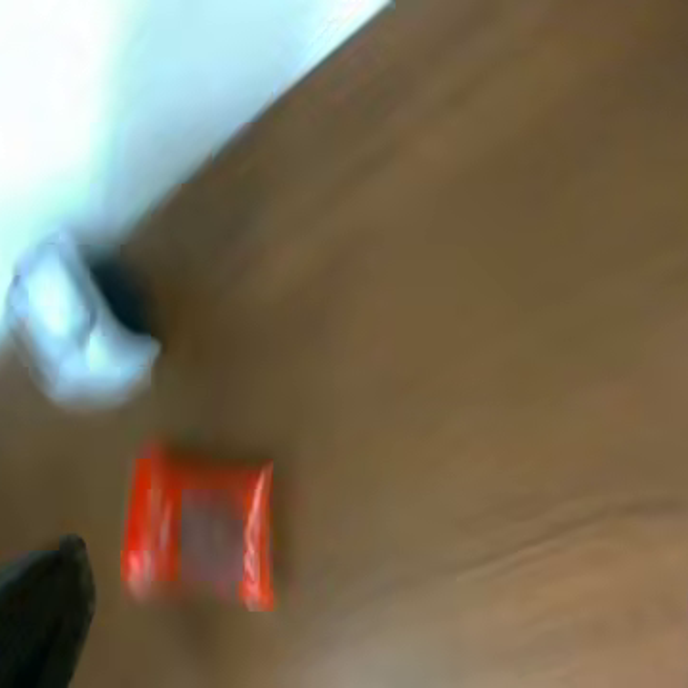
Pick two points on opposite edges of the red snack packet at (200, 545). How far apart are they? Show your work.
Actual size ≈ 10.8 cm
Edges: (196, 587), (209, 468)
Size in pixels = √((209 − 196)² + (587 − 468)²) = 120 px
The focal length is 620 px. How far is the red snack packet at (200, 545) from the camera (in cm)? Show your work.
Depth = focal length × actual size / size in pixels = 620 × 10.8 / 120 = 55.8 cm
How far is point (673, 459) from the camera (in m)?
0.371
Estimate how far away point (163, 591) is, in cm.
57.0
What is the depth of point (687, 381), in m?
0.370
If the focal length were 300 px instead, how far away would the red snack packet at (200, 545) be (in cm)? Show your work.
Depth = focal length × actual size / size in pixels = 300 × 10.8 / 120 = 27.0 cm
